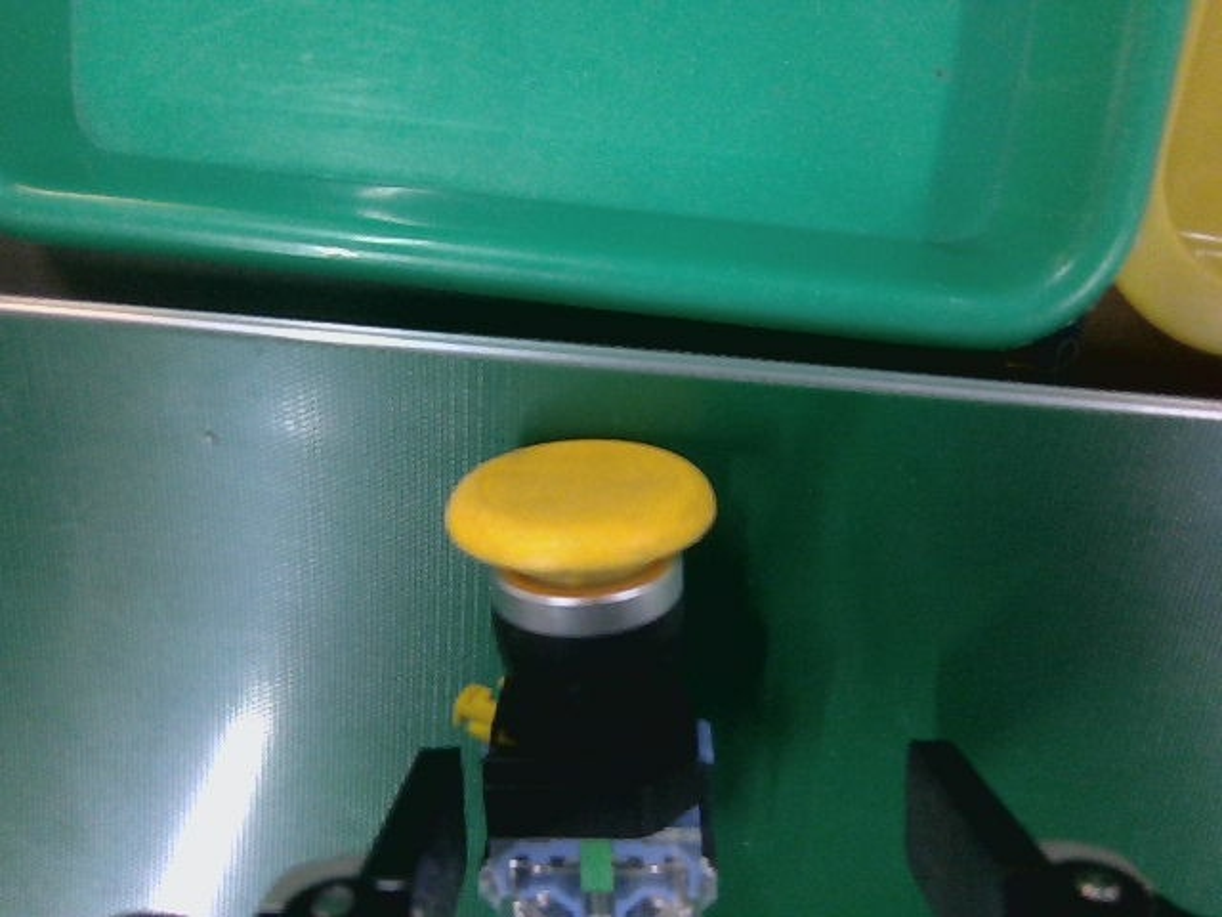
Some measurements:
Input: What is the real-world size of the yellow button @ x=575, y=511 at its longest, in centimetres? Format: JSON
Output: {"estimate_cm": 4.1}
